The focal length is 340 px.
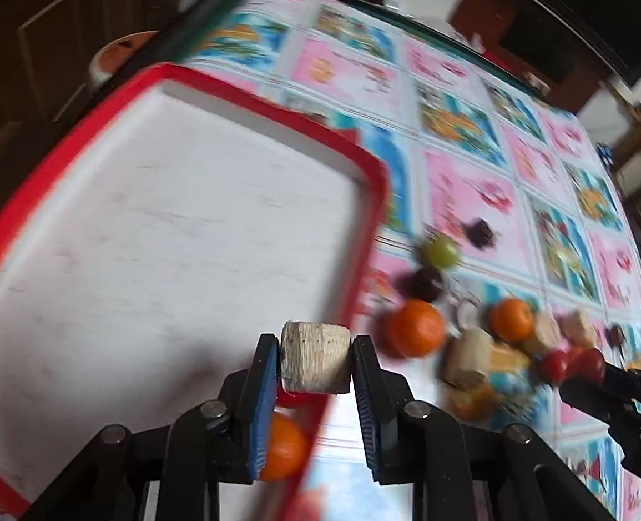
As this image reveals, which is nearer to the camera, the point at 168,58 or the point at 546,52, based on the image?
the point at 168,58

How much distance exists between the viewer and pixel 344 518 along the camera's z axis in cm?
15.1

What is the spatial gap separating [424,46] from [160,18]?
1.28m

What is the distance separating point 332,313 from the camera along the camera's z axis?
20.1cm

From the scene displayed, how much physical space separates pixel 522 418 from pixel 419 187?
0.21m

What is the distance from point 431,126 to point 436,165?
64 millimetres

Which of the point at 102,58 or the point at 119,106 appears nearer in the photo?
the point at 119,106

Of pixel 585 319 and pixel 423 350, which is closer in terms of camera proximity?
pixel 423 350

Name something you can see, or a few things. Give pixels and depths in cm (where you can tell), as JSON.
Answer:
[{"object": "pale beige sugarcane chunk", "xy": [315, 362], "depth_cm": 10.7}, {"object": "red-rimmed white tray", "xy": [142, 236], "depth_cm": 18.2}, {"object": "dark wooden cabinet", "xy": [14, 64]}, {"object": "orange fruit", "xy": [283, 447], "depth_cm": 13.3}]

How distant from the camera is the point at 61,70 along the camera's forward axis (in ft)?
2.54

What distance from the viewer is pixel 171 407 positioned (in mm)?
148

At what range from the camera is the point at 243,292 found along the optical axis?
0.625 feet

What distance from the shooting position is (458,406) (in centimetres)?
20.4

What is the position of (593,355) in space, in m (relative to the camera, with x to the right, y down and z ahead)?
(0.185, 0.065, 0.170)

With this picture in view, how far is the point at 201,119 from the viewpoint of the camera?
237mm

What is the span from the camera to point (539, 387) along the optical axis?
232 millimetres

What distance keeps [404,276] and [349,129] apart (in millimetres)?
146

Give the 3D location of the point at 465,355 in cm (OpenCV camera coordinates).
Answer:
(9.3, 6.1, 20.1)
